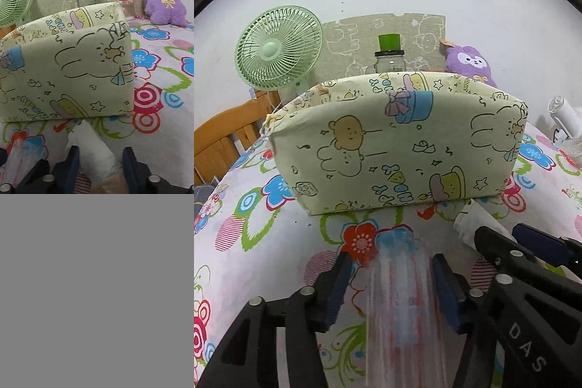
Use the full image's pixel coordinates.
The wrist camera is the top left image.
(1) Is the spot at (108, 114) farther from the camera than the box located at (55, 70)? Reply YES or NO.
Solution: YES.
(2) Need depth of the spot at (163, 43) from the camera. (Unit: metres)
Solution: ~0.272 m.
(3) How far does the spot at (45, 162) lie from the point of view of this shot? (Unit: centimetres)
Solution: ~11.9 cm.
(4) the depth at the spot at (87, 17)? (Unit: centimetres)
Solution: ~21.1 cm.
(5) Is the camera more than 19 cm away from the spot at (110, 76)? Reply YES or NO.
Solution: NO.
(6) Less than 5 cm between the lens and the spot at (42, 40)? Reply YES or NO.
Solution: NO.
